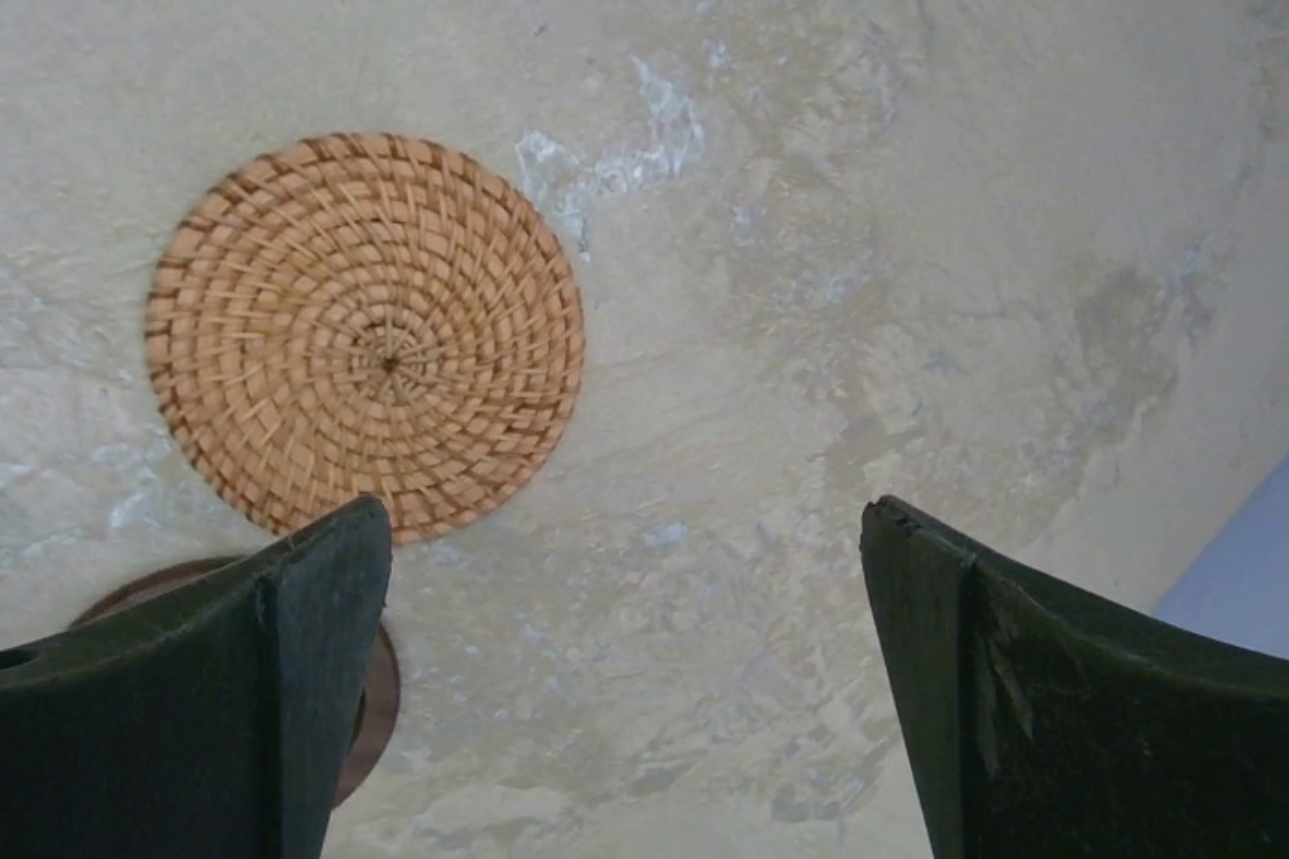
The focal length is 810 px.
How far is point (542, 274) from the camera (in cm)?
21.5
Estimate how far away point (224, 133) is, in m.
0.179
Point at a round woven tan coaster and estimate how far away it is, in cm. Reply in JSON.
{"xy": [366, 340], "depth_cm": 20.2}
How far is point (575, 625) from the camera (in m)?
0.257
